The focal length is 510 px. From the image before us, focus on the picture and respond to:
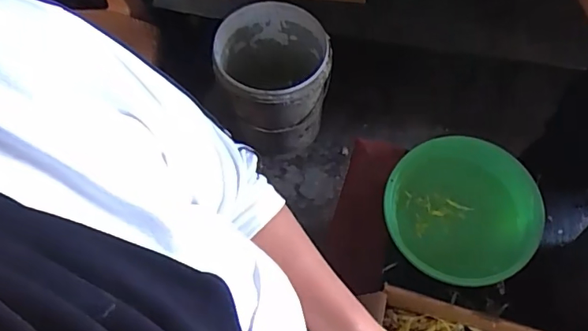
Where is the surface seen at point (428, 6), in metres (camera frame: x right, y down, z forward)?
(0.398, -0.466, 1.496)

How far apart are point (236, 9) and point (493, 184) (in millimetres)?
935

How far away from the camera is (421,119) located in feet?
5.393

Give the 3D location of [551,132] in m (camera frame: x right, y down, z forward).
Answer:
(0.515, -0.066, 0.980)

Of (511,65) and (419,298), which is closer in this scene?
(419,298)

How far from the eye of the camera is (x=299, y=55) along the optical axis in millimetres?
1510

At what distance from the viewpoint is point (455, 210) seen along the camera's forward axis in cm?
77.4

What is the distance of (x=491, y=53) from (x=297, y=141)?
63.6cm

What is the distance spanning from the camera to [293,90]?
1300 mm

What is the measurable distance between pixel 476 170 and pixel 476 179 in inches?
0.54

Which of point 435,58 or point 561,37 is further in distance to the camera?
point 435,58

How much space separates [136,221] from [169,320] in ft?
0.168

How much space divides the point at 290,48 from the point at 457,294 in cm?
95.7

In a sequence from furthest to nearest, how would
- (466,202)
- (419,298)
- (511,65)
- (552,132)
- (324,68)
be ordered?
(511,65) → (324,68) → (552,132) → (466,202) → (419,298)

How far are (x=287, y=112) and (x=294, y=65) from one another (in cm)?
23.0

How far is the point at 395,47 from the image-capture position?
5.210ft

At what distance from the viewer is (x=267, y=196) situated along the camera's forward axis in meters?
0.478

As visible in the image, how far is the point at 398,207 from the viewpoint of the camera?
0.795 m

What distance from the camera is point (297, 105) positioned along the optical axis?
135.1 cm

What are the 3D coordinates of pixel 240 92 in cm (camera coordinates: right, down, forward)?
(-13.2, -18.2, 132.0)

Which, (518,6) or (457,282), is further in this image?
(518,6)

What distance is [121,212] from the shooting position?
254 millimetres

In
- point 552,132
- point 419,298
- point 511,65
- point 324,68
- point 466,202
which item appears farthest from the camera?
point 511,65
